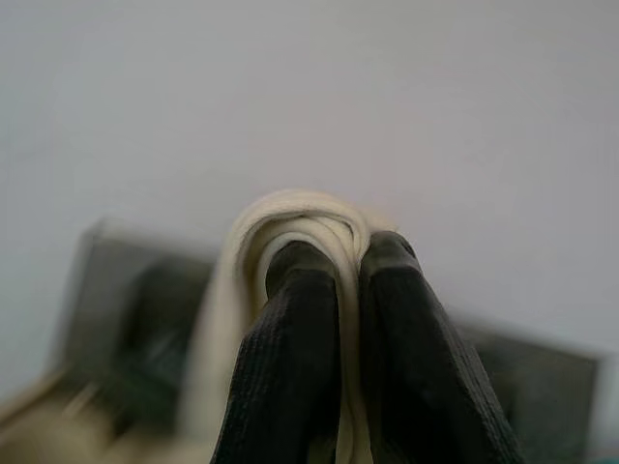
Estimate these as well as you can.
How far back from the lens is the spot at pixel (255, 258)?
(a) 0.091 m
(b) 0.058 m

a

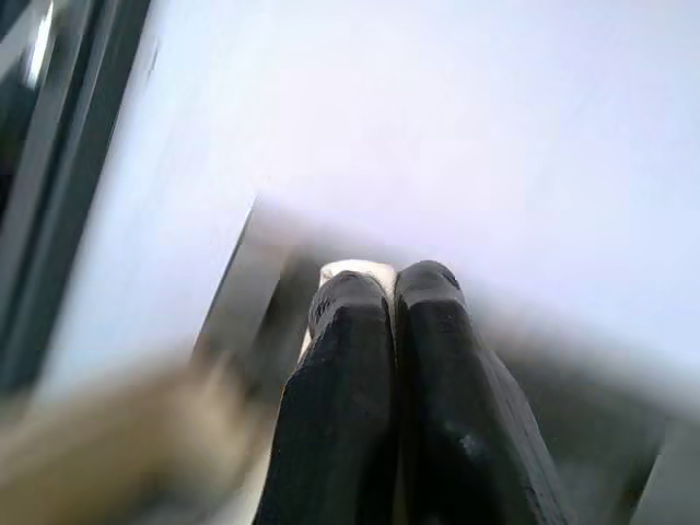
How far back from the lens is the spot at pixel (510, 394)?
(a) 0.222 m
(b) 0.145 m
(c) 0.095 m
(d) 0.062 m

d

